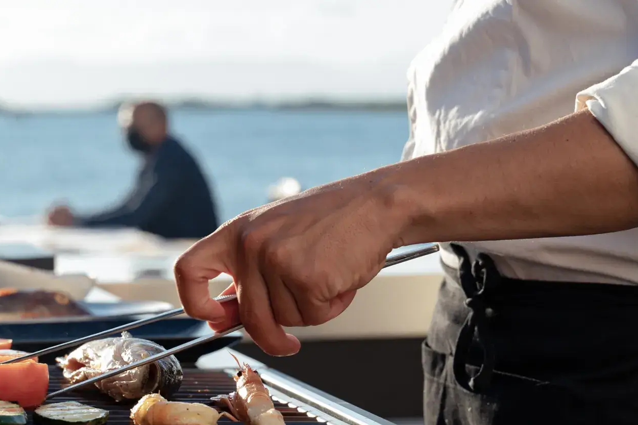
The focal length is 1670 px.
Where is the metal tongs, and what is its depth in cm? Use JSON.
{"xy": [171, 315], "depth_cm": 124.3}
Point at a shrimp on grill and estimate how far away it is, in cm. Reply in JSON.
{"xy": [251, 401], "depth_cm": 109.8}
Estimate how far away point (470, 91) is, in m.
1.320
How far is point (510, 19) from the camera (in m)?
1.282
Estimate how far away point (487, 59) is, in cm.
130.8
